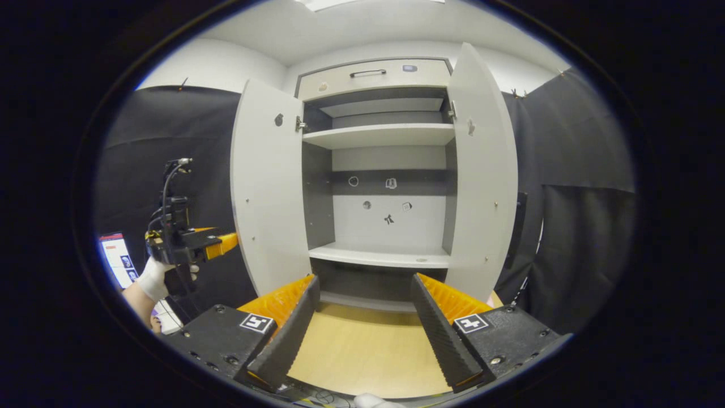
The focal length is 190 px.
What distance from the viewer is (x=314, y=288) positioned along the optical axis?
0.134 m

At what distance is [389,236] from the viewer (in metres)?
0.828

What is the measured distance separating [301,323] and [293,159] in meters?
0.517

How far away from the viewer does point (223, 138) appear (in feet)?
2.644

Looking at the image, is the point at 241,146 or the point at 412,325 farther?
the point at 412,325

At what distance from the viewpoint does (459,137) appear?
38.1cm

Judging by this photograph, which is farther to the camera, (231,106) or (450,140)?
(231,106)

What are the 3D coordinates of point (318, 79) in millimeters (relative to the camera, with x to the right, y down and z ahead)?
(-159, -503, 461)

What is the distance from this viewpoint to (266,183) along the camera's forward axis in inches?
16.14

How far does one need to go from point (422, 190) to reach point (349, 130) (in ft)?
1.439

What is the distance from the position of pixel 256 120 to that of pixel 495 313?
0.521 metres

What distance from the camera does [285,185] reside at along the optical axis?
48.3 centimetres

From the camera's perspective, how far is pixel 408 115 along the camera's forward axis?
66.0 cm

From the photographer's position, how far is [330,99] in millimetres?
502

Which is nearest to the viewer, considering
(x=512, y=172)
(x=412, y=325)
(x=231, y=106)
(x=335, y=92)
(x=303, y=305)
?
(x=303, y=305)

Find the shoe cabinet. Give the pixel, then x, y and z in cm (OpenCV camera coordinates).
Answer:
(385, 170), at (9.4, -18.9, 77.6)

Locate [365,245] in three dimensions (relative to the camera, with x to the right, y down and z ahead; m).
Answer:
(0.007, 0.196, 0.825)

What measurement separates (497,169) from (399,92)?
0.443m
